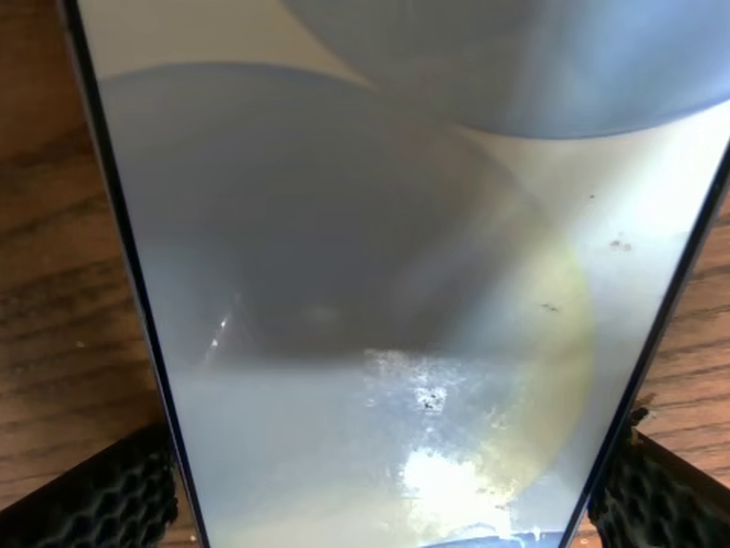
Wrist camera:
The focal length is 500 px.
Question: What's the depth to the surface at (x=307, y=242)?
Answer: 7 centimetres

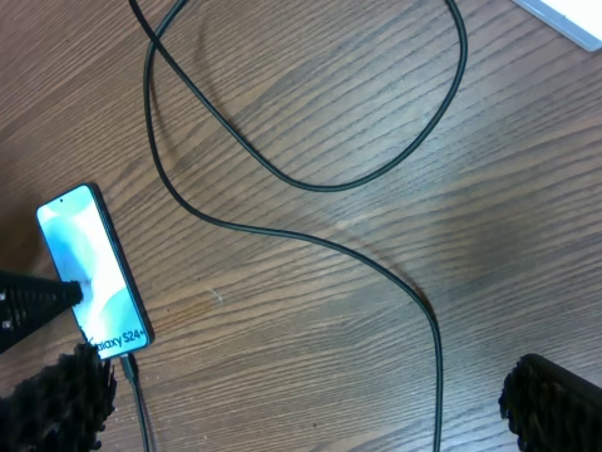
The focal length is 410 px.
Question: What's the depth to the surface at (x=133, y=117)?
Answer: 36 centimetres

